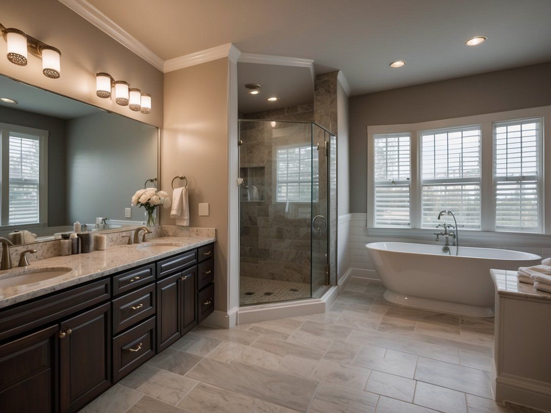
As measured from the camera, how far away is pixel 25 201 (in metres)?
1.84

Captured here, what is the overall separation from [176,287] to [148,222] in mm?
889

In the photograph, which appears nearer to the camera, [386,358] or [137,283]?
[137,283]

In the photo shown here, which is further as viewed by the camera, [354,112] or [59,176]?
[354,112]

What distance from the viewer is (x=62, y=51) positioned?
80.4 inches

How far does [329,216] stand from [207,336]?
1951mm

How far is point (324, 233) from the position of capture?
3.46 metres

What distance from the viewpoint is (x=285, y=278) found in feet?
11.7

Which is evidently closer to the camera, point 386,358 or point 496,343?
point 496,343

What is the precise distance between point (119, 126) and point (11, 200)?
1082mm

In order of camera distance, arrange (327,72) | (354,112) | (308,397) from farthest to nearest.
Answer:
(354,112)
(327,72)
(308,397)

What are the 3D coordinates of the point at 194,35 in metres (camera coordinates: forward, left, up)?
(2.55, 0.74, 1.55)

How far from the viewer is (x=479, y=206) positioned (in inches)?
144

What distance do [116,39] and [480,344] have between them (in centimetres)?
416

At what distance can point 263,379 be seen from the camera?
1978mm

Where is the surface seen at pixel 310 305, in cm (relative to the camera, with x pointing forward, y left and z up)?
(308, -38, -108)

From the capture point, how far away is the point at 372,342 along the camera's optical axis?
2.49 metres

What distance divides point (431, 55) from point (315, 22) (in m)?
1.50

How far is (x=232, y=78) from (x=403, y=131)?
2.55 meters

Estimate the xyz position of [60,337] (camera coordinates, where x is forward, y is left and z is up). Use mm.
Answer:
(1350, 1042, -635)

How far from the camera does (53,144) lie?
2001 millimetres

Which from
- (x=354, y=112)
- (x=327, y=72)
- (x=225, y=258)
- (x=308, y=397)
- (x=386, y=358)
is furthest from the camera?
(x=354, y=112)

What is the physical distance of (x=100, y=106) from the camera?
2.34 metres
